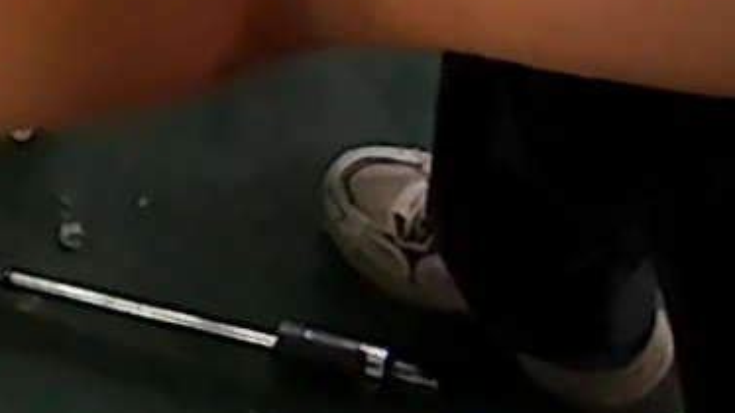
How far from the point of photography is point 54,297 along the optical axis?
96.6cm

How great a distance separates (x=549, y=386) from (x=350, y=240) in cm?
17.7

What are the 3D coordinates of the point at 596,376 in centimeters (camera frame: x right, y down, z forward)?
(16.2, 12.0, 94.8)

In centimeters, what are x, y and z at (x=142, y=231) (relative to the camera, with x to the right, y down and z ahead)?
(-16.8, 1.8, 99.3)

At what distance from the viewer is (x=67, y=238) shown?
0.988 meters

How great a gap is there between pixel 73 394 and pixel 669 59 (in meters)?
0.721

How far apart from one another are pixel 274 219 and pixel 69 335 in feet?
0.563

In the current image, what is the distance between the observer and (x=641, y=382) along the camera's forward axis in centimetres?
94.2

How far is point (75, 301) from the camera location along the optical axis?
966mm

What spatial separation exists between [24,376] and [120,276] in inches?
4.01

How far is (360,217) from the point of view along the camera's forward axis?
38.16 inches

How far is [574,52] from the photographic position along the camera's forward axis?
324 millimetres

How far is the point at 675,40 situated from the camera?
308mm

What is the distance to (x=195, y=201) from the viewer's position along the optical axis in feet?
3.248

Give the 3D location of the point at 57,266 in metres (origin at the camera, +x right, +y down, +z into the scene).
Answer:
(-0.229, 0.044, 0.981)

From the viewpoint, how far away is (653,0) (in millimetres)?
302

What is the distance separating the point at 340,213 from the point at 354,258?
3.5 centimetres

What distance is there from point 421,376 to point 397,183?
138 millimetres
